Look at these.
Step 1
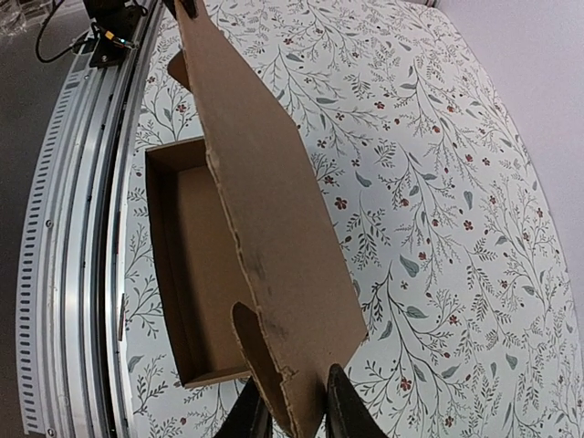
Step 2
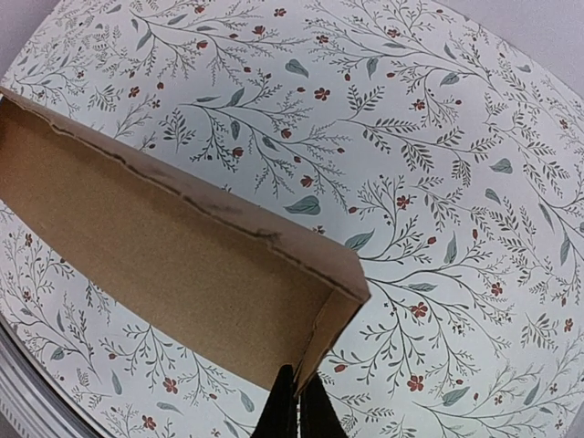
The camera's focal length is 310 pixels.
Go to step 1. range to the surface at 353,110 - 46.2 centimeters
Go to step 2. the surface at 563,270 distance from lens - 26.4 centimeters
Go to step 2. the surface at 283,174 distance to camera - 30.5 centimeters
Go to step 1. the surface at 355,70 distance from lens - 49.9 centimeters
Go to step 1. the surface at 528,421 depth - 30.8 centimeters
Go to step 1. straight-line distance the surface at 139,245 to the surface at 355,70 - 44.3 centimeters
